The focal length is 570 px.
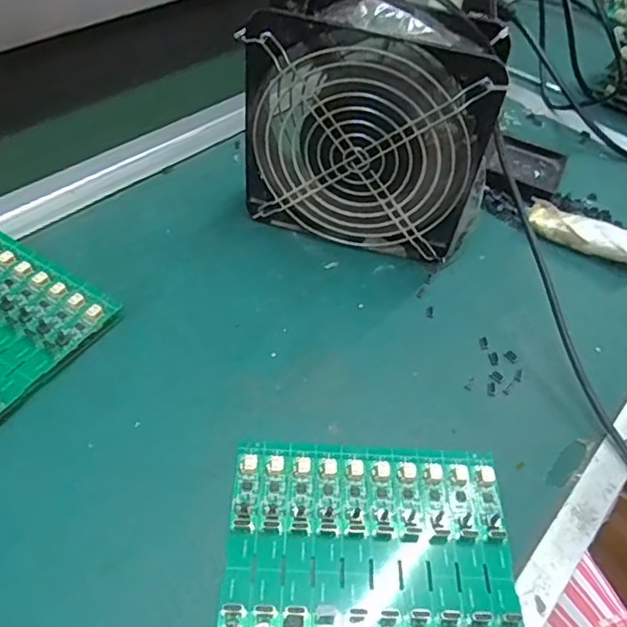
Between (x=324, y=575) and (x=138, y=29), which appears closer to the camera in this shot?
(x=324, y=575)

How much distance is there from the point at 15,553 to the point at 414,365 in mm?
238

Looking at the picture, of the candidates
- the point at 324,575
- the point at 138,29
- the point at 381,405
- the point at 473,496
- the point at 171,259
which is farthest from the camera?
the point at 138,29

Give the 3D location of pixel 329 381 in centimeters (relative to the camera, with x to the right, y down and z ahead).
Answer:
(0.9, 4.1, 34.5)

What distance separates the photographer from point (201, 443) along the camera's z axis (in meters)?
0.311

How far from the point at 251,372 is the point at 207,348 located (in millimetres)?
32

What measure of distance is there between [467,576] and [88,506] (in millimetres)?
190

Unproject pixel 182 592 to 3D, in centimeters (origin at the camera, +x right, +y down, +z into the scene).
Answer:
(-6.0, 12.9, 26.1)

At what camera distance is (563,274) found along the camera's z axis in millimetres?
417

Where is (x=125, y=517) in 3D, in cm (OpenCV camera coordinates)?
(-9.4, 10.2, 28.3)

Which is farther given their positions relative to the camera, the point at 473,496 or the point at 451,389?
the point at 451,389

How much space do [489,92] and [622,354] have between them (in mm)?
195

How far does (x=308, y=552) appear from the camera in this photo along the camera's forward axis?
0.903 ft

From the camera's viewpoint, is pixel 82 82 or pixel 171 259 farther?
pixel 82 82

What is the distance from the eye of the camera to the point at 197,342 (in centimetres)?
35.3

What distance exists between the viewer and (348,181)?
0.384 metres

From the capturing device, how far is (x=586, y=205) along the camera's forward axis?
48.3 cm

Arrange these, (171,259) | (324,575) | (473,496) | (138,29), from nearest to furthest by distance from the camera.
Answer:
(324,575) < (473,496) < (171,259) < (138,29)

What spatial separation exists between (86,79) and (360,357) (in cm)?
59.3

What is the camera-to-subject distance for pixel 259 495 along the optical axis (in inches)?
11.52

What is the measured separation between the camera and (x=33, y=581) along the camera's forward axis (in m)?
0.260

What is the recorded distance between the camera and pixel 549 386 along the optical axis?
359 mm

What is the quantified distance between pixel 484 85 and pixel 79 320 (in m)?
0.267
